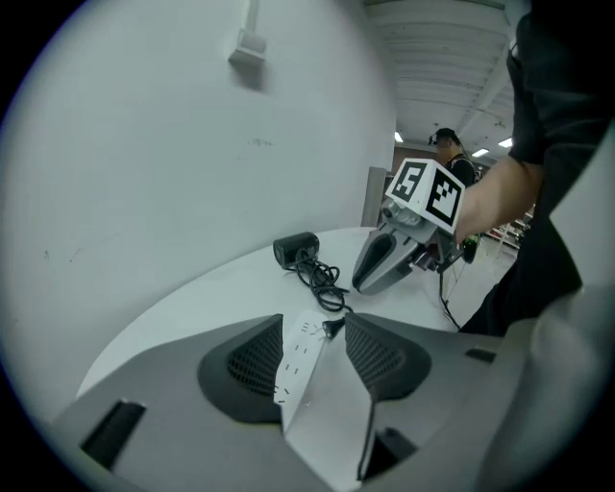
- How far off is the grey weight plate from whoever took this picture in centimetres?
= not in view
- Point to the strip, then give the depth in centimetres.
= (x=299, y=360), 16.9 centimeters
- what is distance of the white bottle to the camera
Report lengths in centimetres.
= not in view
